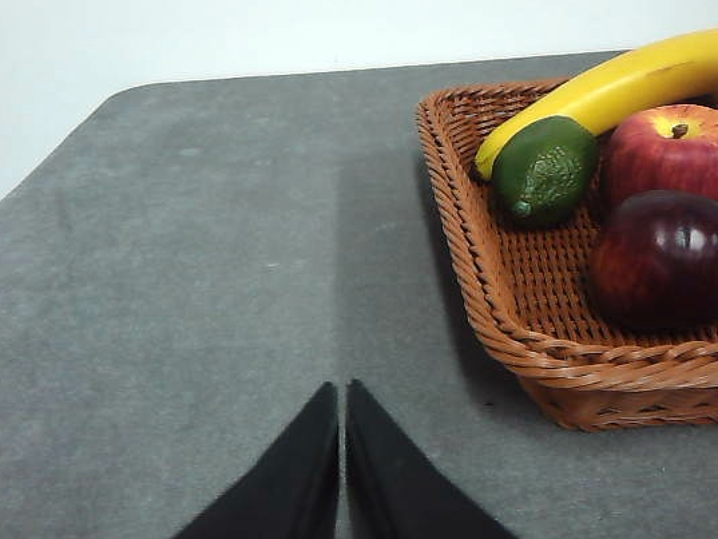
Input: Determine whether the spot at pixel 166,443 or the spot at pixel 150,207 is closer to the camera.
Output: The spot at pixel 166,443
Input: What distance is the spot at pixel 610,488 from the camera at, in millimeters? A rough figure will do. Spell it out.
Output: Two hundred thirty-six millimetres
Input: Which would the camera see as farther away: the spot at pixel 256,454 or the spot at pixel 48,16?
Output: The spot at pixel 48,16
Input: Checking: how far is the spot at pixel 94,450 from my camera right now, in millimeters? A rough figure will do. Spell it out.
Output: Two hundred sixty-three millimetres
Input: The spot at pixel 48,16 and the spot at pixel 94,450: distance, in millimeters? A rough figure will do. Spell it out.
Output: Five hundred seventy-nine millimetres
